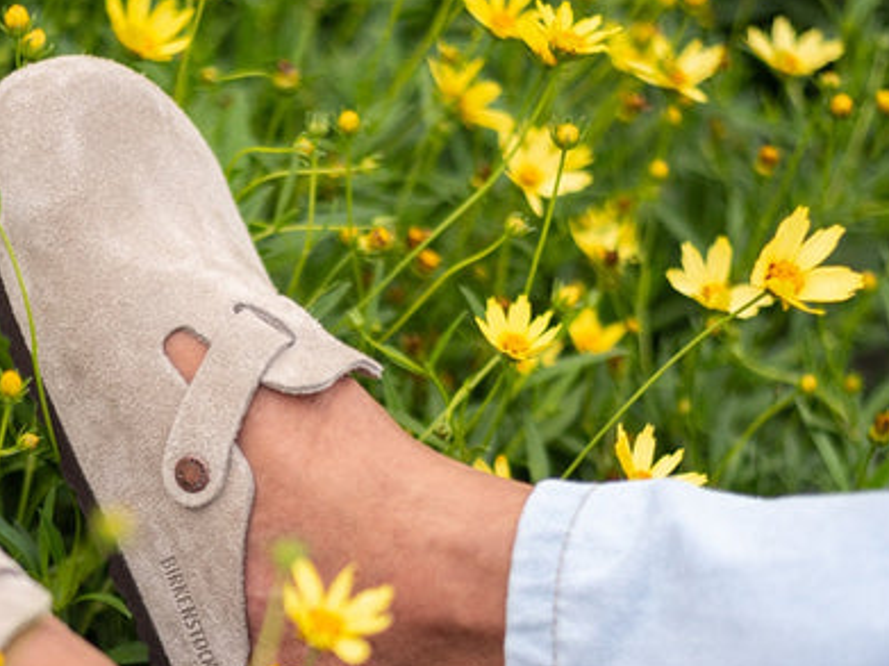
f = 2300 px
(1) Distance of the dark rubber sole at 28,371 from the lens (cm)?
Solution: 80.8
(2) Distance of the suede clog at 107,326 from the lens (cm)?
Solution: 78.4
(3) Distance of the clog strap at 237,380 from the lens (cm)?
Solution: 76.1
